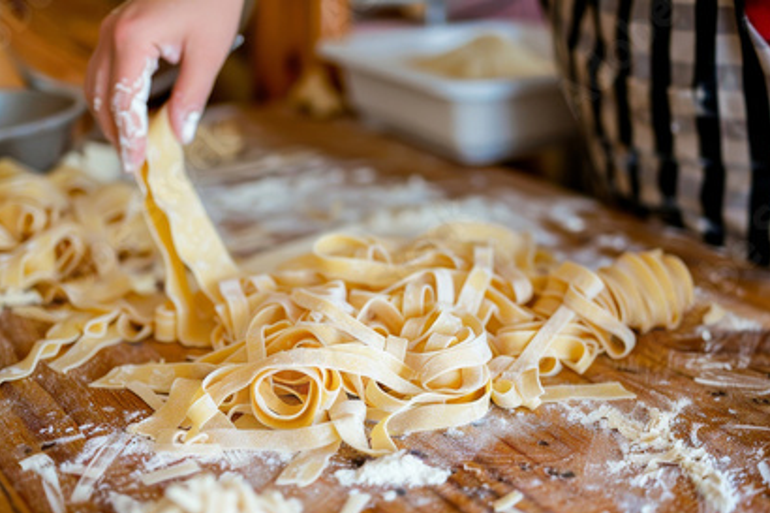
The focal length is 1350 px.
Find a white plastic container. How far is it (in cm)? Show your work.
Pixel: (453, 100)
Edge pixels: (320, 53), (573, 123)
Apparent span = √((573 − 320)² + (123 − 53)²) = 263 px
Physical span ≈ 25.0 cm
Depth = focal length × physical span / apparent span = 1350 × 25.0 / 263 = 128.3 cm
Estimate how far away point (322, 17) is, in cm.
153.5
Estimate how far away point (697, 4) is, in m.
0.975
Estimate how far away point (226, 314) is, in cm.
91.1
